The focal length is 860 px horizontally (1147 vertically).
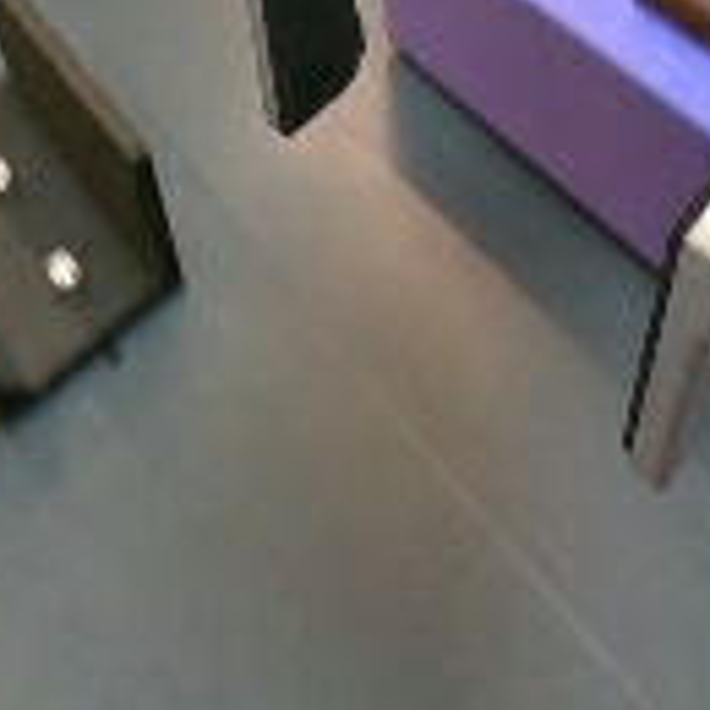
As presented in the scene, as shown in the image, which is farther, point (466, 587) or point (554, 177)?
point (554, 177)

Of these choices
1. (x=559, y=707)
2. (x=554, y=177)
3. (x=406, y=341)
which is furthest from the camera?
(x=554, y=177)

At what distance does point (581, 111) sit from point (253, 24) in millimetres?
151

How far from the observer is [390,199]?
319 mm

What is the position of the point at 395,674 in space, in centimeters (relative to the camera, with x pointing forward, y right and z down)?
(23.1, 1.2, 6.6)

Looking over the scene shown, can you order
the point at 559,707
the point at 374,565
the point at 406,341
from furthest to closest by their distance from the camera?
the point at 406,341, the point at 374,565, the point at 559,707

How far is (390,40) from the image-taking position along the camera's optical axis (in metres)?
0.364

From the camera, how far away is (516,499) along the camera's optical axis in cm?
25.4

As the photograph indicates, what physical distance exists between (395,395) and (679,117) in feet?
0.357

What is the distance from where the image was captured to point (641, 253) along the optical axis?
0.292 metres

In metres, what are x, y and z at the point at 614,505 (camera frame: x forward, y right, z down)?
(0.250, 0.078, 0.034)

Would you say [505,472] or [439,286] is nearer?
[505,472]

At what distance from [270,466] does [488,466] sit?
68mm

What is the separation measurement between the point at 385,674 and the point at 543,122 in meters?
0.157

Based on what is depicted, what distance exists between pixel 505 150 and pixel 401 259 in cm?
5.8

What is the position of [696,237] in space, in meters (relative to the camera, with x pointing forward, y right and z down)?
(0.102, 0.042, -0.011)

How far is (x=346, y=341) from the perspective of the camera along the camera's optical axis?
11.38 inches

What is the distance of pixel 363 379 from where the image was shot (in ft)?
0.922

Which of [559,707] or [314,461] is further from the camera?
[314,461]

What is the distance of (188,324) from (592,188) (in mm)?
145

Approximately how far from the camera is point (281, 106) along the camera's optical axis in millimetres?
177

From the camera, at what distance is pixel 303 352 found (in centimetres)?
28.8

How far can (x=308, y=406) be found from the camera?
0.278 m
